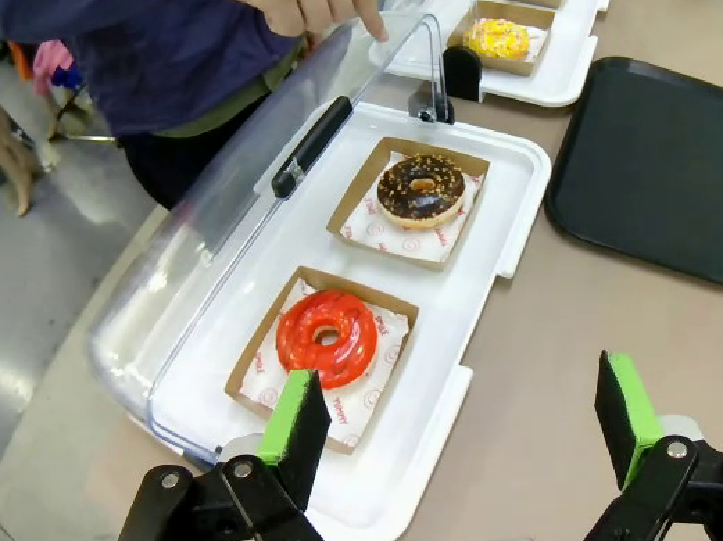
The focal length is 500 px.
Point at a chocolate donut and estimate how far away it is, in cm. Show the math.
Pixel: (419, 193)
Edges: (378, 191), (464, 191)
Size in pixels = 464 - 378 = 86 px
Physical size ≈ 9.2 cm
Depth = focal length · physical size / size in pixels = 500 · 9.2 / 86 = 53.5 cm
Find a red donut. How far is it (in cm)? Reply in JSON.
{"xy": [330, 311], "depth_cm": 44.3}
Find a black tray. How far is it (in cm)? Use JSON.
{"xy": [658, 181], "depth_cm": 55.2}
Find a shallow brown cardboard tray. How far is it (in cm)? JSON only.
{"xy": [472, 165], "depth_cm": 55.6}
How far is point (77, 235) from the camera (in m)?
1.805
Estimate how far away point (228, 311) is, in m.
0.486
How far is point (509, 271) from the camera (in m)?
0.469
